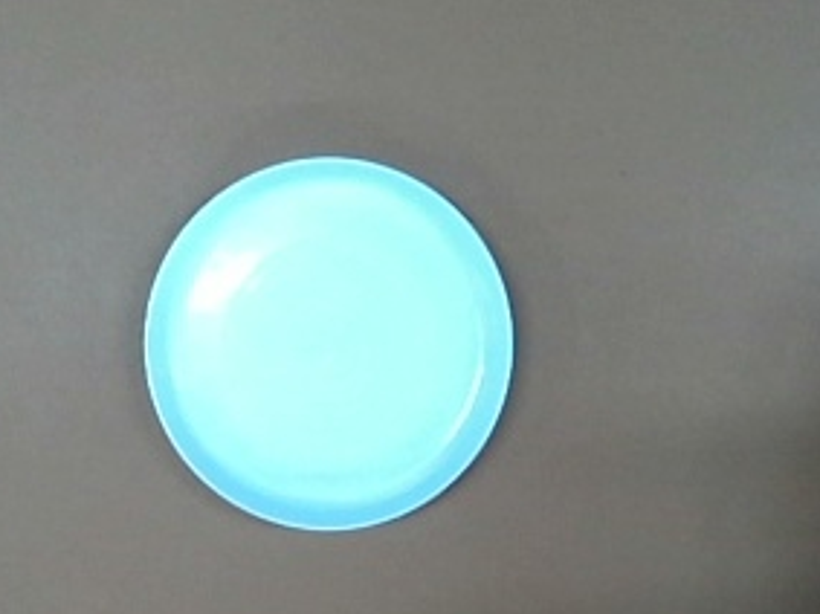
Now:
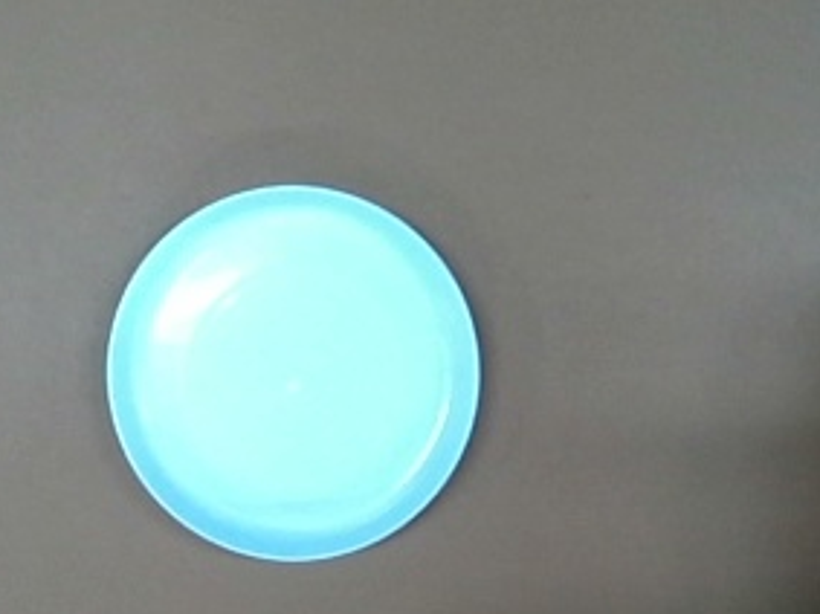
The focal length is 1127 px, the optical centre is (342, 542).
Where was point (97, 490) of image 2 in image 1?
[130, 457]
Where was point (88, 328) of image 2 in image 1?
[126, 296]
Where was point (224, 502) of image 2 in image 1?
[256, 471]
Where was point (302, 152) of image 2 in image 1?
[342, 124]
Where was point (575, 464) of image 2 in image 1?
[604, 441]
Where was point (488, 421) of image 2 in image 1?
[519, 396]
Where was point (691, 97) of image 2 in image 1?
[729, 77]
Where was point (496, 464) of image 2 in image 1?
[526, 439]
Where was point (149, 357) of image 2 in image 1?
[185, 325]
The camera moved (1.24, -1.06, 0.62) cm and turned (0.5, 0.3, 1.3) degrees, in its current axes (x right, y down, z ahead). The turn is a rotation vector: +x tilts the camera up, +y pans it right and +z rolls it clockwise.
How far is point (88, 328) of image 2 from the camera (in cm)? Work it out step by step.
In image 1: (126, 296)
Lens distortion: small
Corrected for the turn = (126, 296) rotated by (-0.5, -0.3, -1.3) degrees = (115, 311)
Shift in x = 115 - 88 = 27 px
Pixels from centre = 115 - 342 = -227 px
Depth = (focal length * move right - pixels from centre * move ahead) / shift = (1127 * 1.24 - (-227) * 0.62) / 27 = (1397.48 - (-140.74)) / 27 = 1538.22 / 27 = 57.0 cm
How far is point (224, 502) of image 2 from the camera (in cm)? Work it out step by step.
In image 1: (256, 471)
Lens distortion: small
Corrected for the turn = (256, 471) rotated by (-0.5, -0.3, -1.3) degrees = (249, 483)
Shift in x = 249 - 224 = 25 px
Pixels from centre = 249 - 342 = -93 px
Depth = (focal length * move right - pixels from centre * move ahead) / shift = (1127 * 1.24 - (-93) * 0.62) / 25 = (1397.48 - (-57.66)) / 25 = 1455.14 / 25 = 58.2 cm
